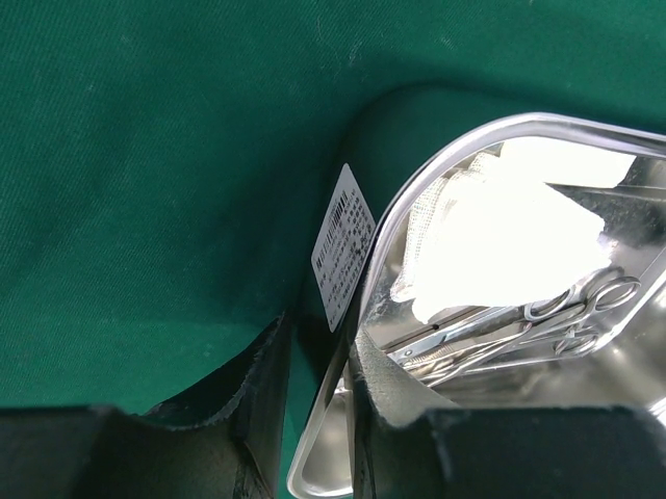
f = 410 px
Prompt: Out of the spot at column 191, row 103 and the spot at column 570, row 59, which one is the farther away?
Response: The farther one is the spot at column 570, row 59.

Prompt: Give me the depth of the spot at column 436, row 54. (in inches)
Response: Depth: 4.3 inches.

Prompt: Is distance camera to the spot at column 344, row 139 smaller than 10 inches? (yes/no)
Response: Yes

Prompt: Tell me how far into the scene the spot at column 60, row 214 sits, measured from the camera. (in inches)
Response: The depth is 4.2 inches.

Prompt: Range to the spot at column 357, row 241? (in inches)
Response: It's 4.0 inches away.

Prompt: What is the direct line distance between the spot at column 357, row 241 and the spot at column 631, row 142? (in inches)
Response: They're about 2.7 inches apart.

